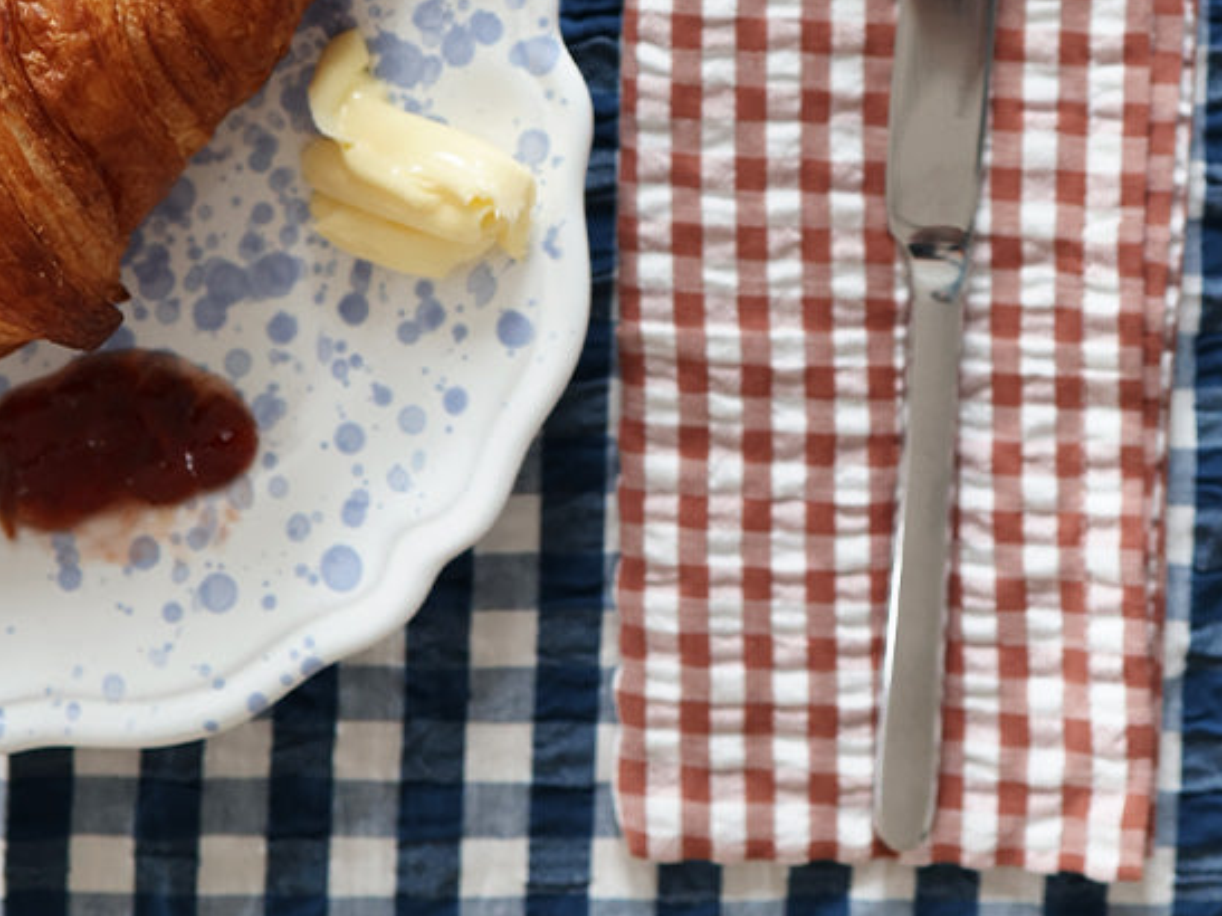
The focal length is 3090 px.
Query: The knife handle @ [919, 564]: how long?
(A) 117 millimeters
(B) 76 millimeters
(C) 177 millimeters
Result: A
Query: how wide the knife handle @ [919, 564] is? A rough figure will do.
Result: 11 millimeters
Query: What is the distance between the camera and the folded napkin @ [829, 291]?
(A) 618 millimeters
(B) 375 millimeters
(C) 227 millimeters
Result: A
Query: The knife handle @ [919, 564] is how far from the camera?
(A) 385 millimeters
(B) 610 millimeters
(C) 966 millimeters
(D) 243 millimeters
Result: B
